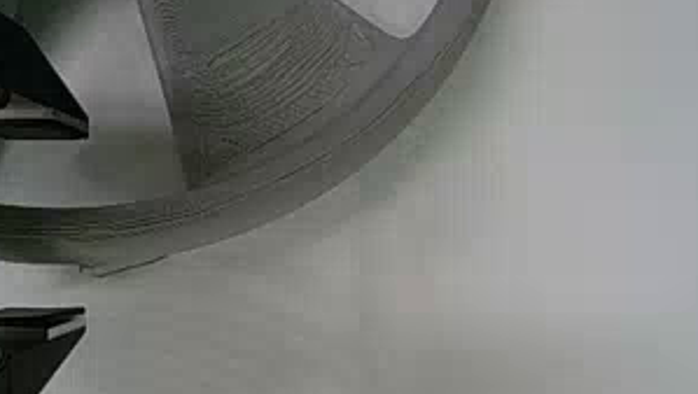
Which is the far one, the surface at (x=341, y=217) or the wheel located at (x=302, y=159)?
1) the surface at (x=341, y=217)
2) the wheel located at (x=302, y=159)
Answer: 1) the surface at (x=341, y=217)
What's the straight distance from the surface at (x=66, y=129) over to the wheel located at (x=302, y=159)?
1) 128 millimetres
2) 68 millimetres
Answer: 2) 68 millimetres
Quick one: depth of the surface at (x=486, y=96)?
1) 49 millimetres
2) 81 millimetres
3) 220 millimetres
4) 133 millimetres
Answer: 3) 220 millimetres
Of the two, the surface at (x=440, y=71) and the surface at (x=66, y=129), which is closest to the camera?
1) the surface at (x=66, y=129)
2) the surface at (x=440, y=71)
Answer: 1) the surface at (x=66, y=129)
Quick one: depth of the surface at (x=433, y=45)?
1) 85 millimetres
2) 166 millimetres
Answer: 2) 166 millimetres
